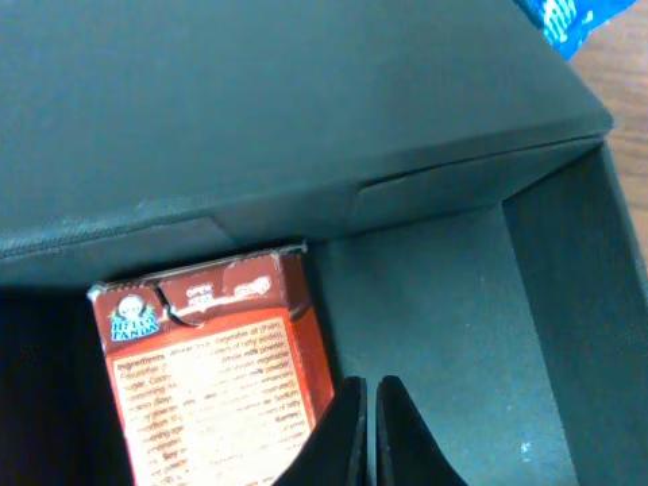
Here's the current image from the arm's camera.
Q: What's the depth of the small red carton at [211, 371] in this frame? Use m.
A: 0.142
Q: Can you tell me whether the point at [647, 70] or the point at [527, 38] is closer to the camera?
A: point at [527, 38]
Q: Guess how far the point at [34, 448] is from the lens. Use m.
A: 0.152
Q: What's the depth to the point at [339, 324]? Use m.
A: 0.189
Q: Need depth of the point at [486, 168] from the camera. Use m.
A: 0.127
